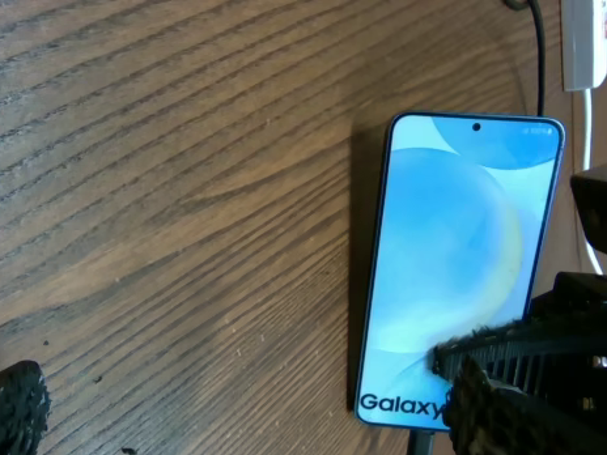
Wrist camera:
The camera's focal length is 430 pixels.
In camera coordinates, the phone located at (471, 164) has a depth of 184 mm.
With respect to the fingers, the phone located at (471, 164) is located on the right.
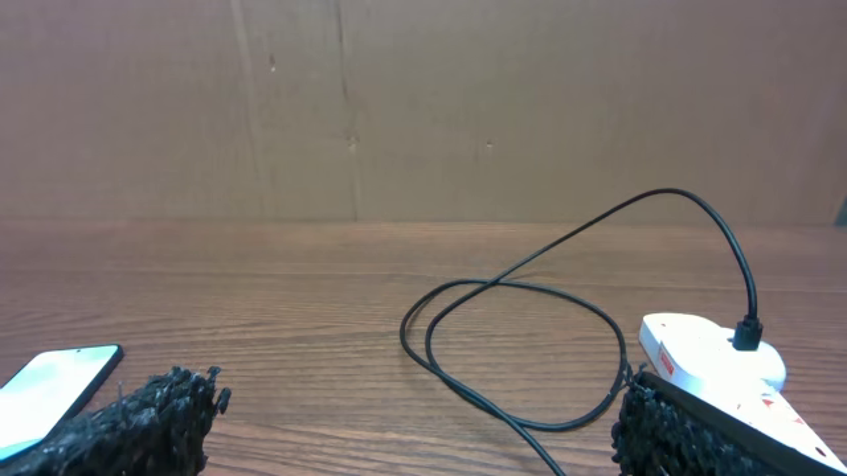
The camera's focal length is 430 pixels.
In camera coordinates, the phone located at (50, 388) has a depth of 333 mm.
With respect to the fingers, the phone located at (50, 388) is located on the left.
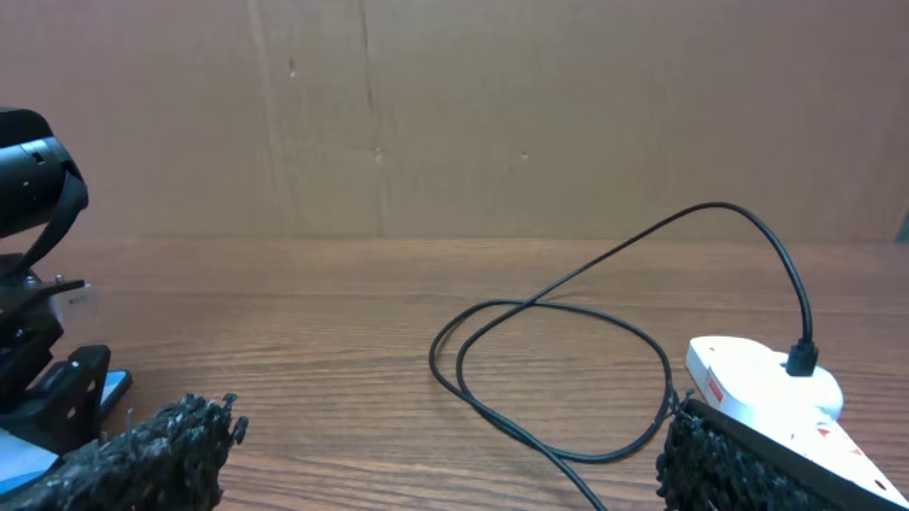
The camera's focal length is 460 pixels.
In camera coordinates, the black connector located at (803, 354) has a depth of 298 mm.
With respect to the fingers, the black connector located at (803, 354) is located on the right.
